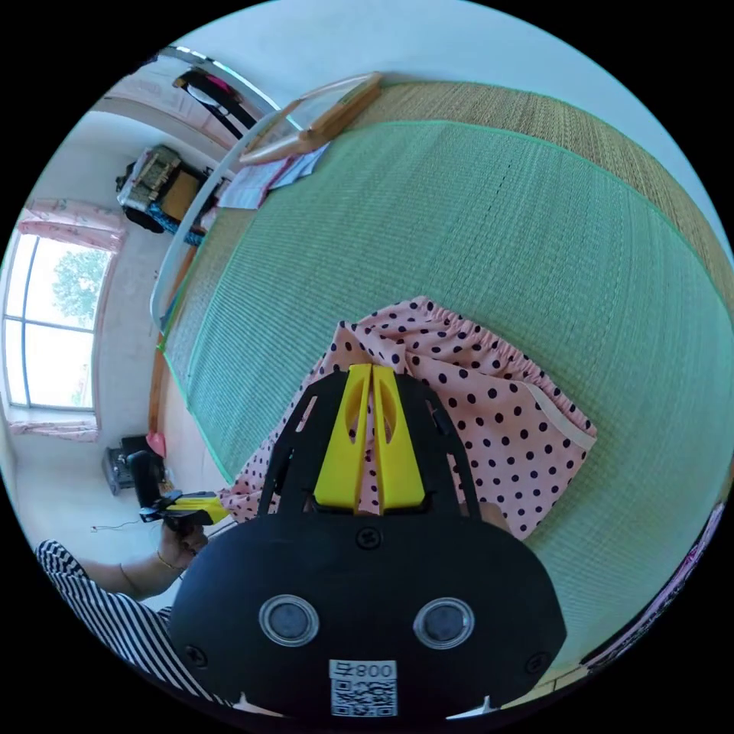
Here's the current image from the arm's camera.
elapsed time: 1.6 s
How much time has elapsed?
The elapsed time is 1.6 s.

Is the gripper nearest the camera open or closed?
The gripper nearest the camera is closed, or very nearly so.

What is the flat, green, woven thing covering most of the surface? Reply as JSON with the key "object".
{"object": "woven mat"}

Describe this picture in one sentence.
Two hand-held grippers with yellow fingers, one held by a person in a striped top, are at a piece of pink polka dot clothing on a green woven mat in a room with a bright window.

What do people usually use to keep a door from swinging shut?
A doorstop

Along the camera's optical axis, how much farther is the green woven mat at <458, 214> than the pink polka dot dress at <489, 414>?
around 36 millimeters

